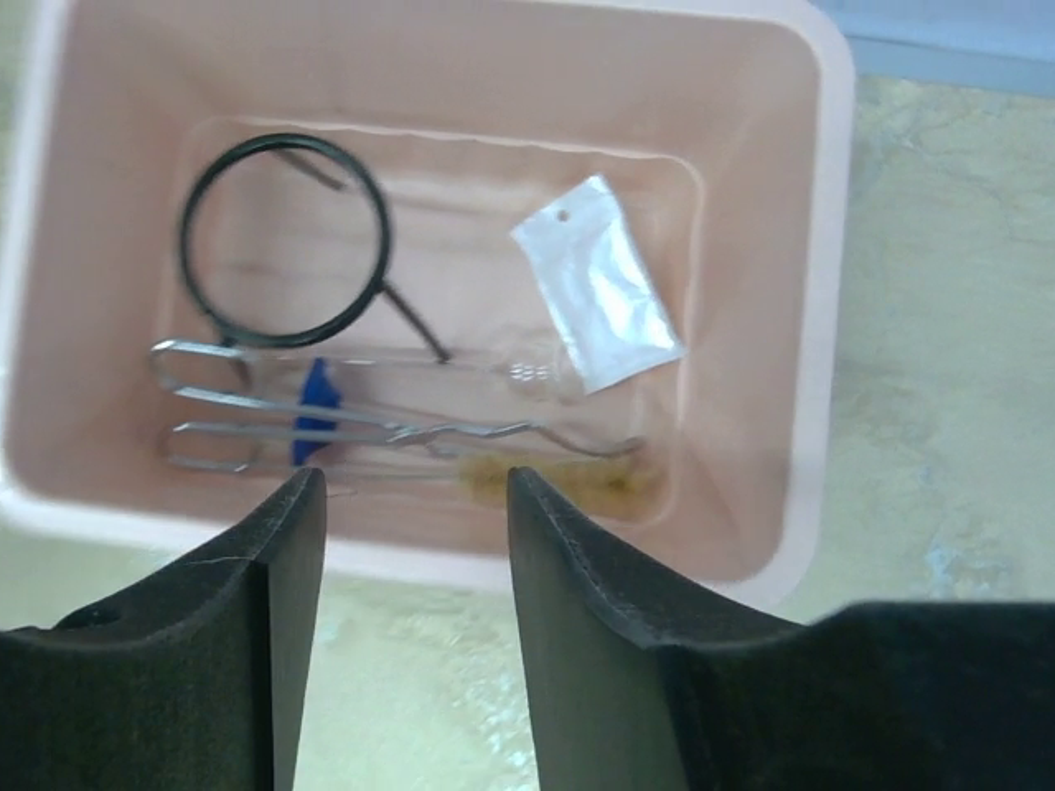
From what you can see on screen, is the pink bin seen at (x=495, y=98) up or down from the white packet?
up
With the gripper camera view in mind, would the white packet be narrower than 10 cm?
yes
